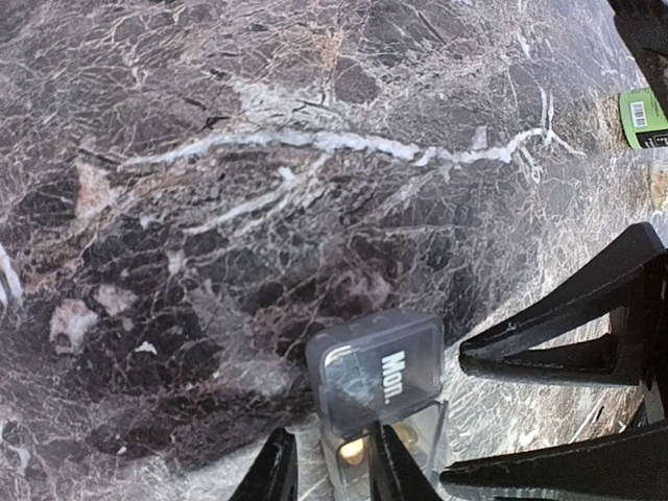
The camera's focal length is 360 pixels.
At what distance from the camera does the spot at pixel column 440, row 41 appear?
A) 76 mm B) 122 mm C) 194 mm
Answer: B)
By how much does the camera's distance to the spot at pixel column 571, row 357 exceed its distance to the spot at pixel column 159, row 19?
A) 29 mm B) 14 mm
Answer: A)
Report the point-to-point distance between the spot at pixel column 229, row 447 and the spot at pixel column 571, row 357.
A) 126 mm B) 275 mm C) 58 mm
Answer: A)
